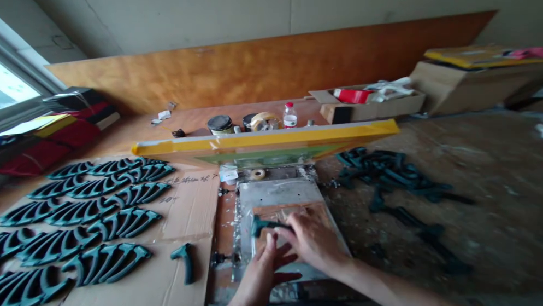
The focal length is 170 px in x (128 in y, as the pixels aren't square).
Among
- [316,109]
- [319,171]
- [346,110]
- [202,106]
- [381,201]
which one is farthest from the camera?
[202,106]

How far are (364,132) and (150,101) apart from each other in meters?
1.51

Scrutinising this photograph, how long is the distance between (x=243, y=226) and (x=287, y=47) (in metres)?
1.13

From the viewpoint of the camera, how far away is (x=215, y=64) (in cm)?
94.1

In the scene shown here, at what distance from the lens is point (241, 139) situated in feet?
0.52

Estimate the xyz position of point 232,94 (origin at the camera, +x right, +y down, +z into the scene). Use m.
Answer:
(-0.288, -0.567, 1.170)

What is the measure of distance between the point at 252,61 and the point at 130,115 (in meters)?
1.17

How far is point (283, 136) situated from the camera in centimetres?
16.0

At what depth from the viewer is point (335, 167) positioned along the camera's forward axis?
709 millimetres

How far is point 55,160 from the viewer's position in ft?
2.88

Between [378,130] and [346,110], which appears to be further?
[346,110]

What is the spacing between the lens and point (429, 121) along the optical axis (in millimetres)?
969

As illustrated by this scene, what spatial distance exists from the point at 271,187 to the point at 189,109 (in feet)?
3.71

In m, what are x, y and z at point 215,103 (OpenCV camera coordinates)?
(-0.432, -0.503, 1.222)

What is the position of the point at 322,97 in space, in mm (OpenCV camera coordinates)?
(261, -379, 875)

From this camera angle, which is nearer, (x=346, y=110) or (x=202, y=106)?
(x=346, y=110)

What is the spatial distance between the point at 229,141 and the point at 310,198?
0.44m

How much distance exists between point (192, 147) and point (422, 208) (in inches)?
27.71

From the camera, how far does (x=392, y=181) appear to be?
0.62 metres

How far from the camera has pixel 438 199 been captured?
58.6 cm

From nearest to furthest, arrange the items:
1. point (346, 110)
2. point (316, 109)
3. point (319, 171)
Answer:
point (319, 171) → point (346, 110) → point (316, 109)

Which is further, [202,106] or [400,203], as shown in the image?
[202,106]

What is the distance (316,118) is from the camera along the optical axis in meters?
1.06
